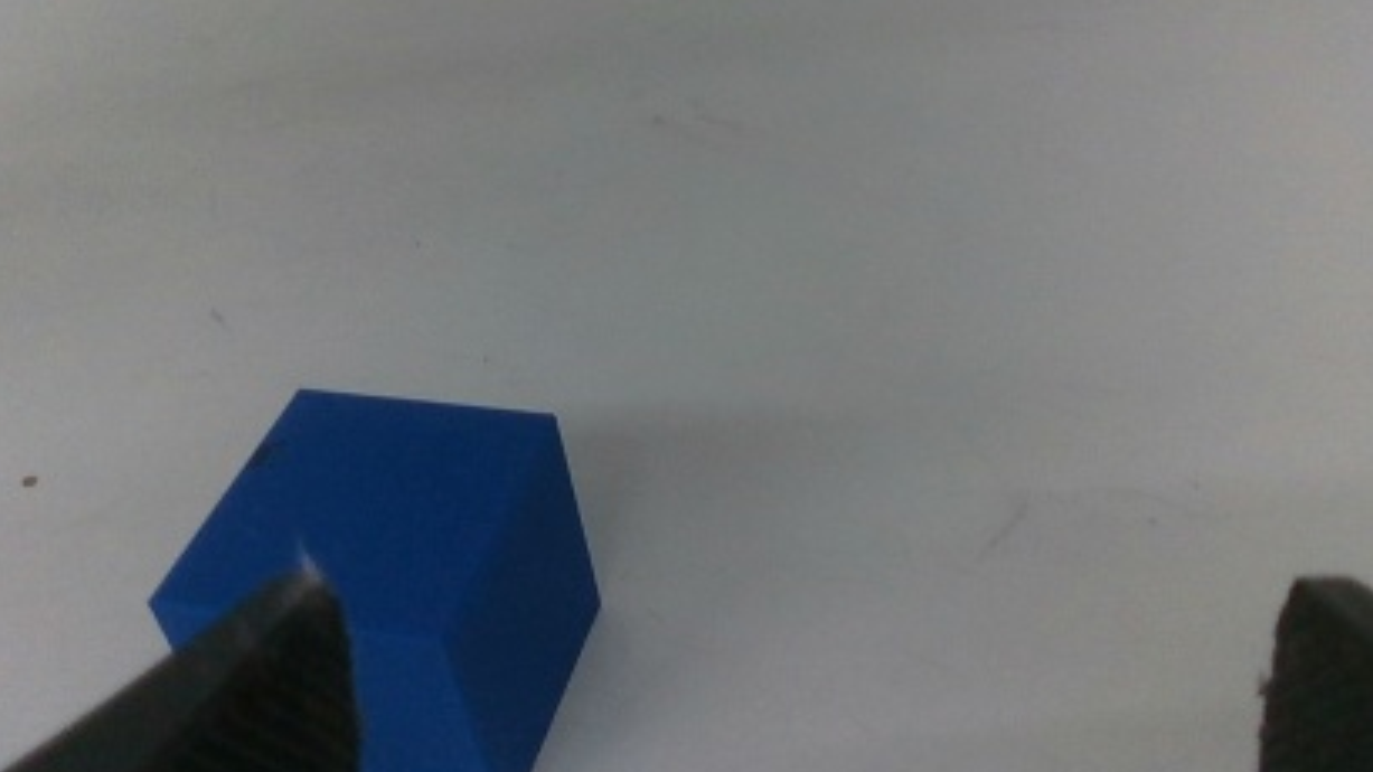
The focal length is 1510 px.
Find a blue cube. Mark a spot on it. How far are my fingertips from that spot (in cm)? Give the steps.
Where the fingertips would meet: pixel (802, 688), depth ≈ 11.9 cm
Blue cube: pixel (384, 625), depth ≈ 22.3 cm
Ahead = object depth − fingertip depth = 22.3 − 11.9 = 10.4 cm
Right of the fingertips ≈ -5.5 cm
Down from the fingertips ≈ 1.9 cm
Straight-line distance = √(ahead² + right² + down²) = √(10.4² + (-5.5)² + 1.9²) = 11.9 cm
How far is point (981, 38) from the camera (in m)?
0.440
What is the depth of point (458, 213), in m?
0.398
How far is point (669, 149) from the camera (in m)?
0.412
